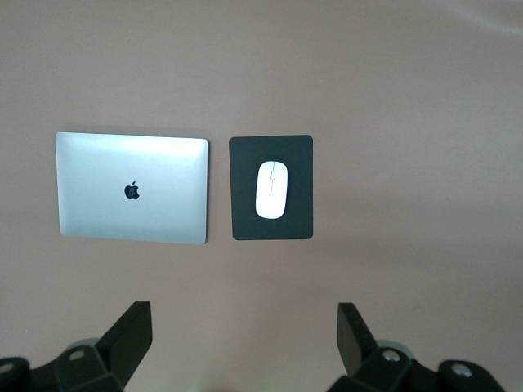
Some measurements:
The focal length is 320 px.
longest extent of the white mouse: 114 mm
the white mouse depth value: 614 mm
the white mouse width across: 57 mm
